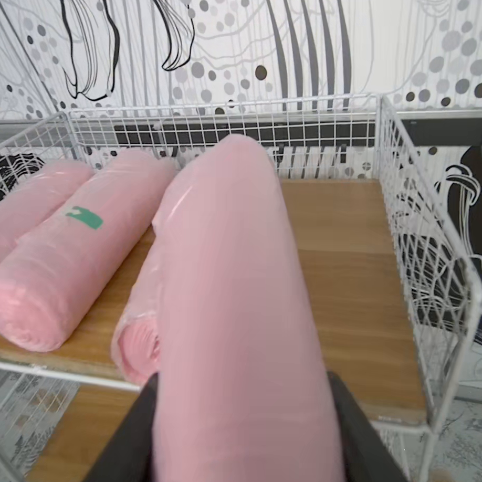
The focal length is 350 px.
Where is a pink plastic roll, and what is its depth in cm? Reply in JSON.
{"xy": [40, 291], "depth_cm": 17.4}
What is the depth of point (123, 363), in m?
0.162
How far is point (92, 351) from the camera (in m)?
0.192
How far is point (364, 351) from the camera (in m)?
0.174
